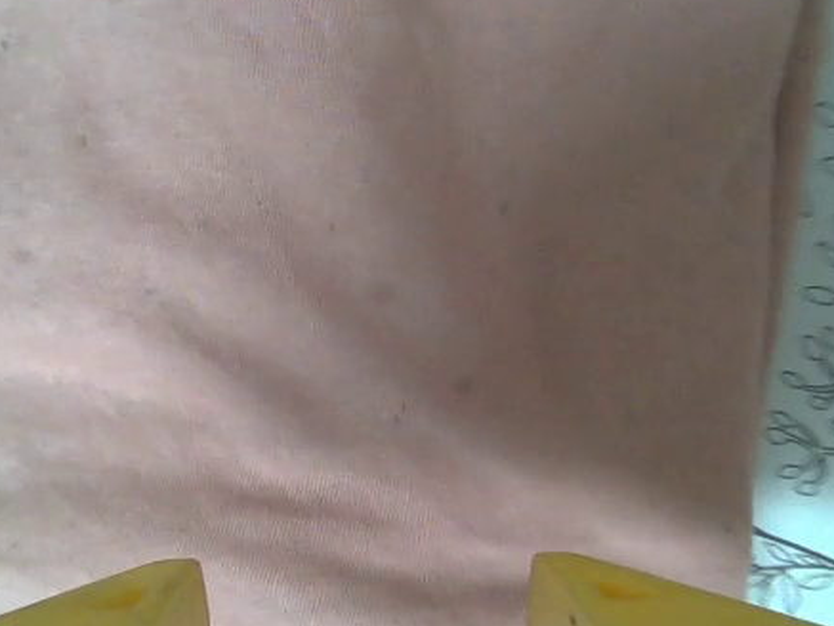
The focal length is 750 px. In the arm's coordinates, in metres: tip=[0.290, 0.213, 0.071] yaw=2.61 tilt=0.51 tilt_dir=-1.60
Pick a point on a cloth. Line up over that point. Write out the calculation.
Cloth: pixel (243, 210)
Going straight down, the gripper lands at: (441, 485)
Offset right in the picture ≈ -0.041 m
Offset up in the picture ≈ 0.056 m
Picture right, in the arm's axes = (cos(yaw), sin(yaw)) = (cos(2.61), sin(2.61)) = (-0.862, 0.507)
Picture up, in the arm's axes = (-sin(yaw), cos(yaw)) = (-0.507, -0.862)
Move = offset right · picture right + offset up · picture up = -0.041 · (-0.862, 0.507) + 0.056 · (-0.507, -0.862) = (0.007, -0.069) m
New position = tip + move = (0.290, 0.213) + (0.007, -0.069) = (0.297, 0.144) m
Length of the move = √(0.007² + (-0.069)²) = 0.069 m
Already lined up (within 0.02 m)? 0.069 ≥ 0.02, so no
